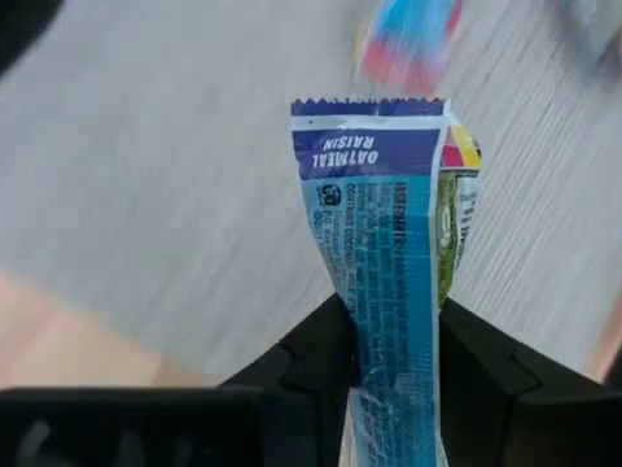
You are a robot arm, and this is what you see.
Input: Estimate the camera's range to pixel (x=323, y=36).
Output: 6.9 inches
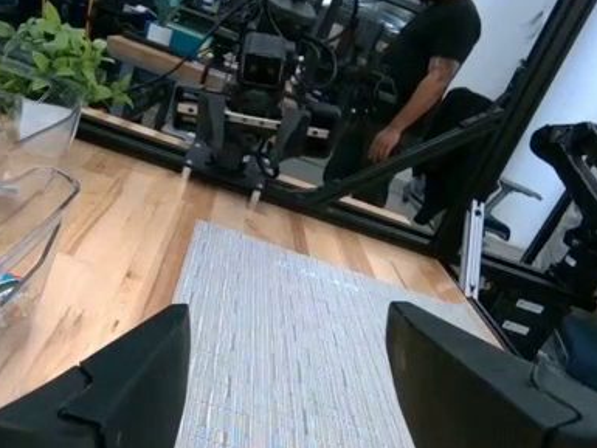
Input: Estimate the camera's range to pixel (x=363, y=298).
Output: 22.6 inches
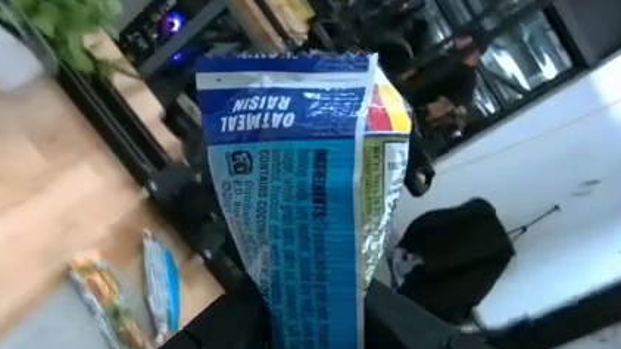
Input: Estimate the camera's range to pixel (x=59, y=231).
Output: 17.0 inches
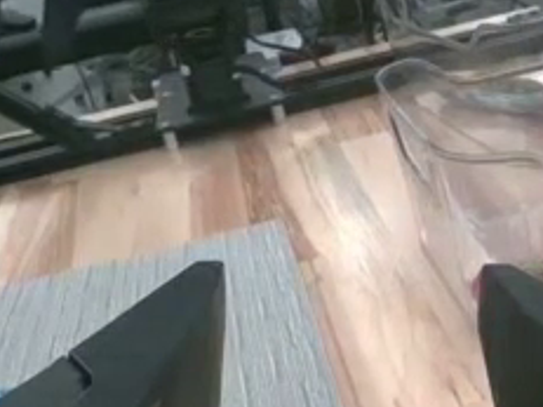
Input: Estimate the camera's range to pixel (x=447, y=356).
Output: 15.0 inches
